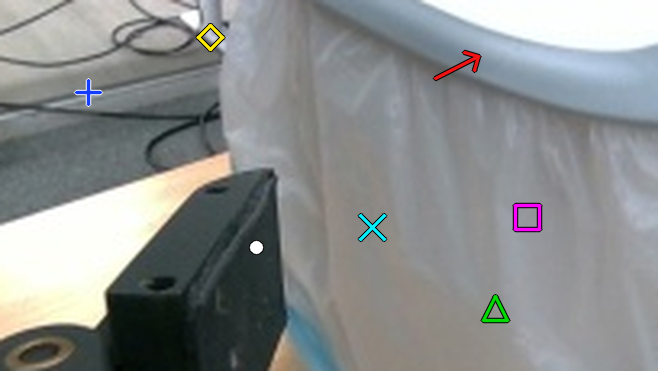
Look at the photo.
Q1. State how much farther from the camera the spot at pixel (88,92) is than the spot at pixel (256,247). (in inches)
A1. 72.9 in

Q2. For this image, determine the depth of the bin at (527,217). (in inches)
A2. 8.2 in

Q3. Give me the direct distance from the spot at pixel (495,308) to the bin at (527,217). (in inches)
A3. 1.3 in

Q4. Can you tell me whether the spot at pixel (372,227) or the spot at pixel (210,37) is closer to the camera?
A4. the spot at pixel (372,227)

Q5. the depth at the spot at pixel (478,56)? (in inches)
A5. 7.9 in

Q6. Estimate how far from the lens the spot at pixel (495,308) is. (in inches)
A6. 8.7 in

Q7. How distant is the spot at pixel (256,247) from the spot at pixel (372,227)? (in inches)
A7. 5.9 in

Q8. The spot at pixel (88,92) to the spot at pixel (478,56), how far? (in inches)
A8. 73.9 in

